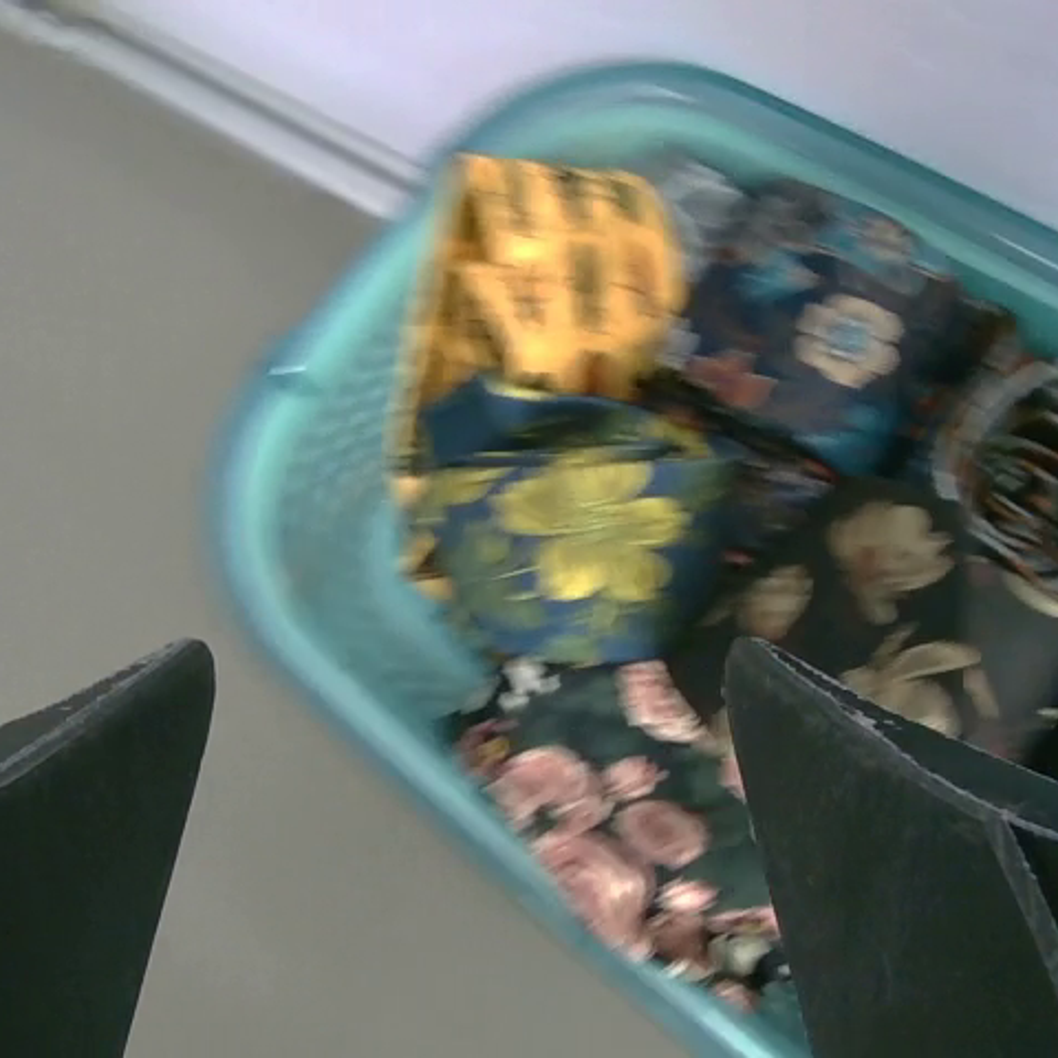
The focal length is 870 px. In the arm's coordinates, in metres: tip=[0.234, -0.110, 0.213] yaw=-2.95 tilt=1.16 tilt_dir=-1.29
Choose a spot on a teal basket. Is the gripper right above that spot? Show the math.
Teal basket: at (303, 516)
Spot straight below the gripper: (545, 707)
Offset right in the picture ≈ -0.085 m
Offset up in the picture ≈ 0.068 m
Picture right, in the arm's axes = (cos(yaw), sin(yaw)) = (cos(-2.95), sin(-2.95)) = (-0.982, -0.190)
Picture up, in the arm's axes = (-sin(yaw), cos(yaw)) = (0.190, -0.982)
Move = offset right × picture right + offset up × picture up = -0.085 × (-0.982, -0.190) + 0.068 × (0.190, -0.982) = (0.096, -0.051) m
Goal = tip + move = (0.234, -0.110) + (0.096, -0.051) = (0.330, -0.161) m
Distance to move = √(0.096² + (-0.051)²) = 0.109 m
Lined up (within 0.02 m)? 0.109 ≥ 0.02, so no
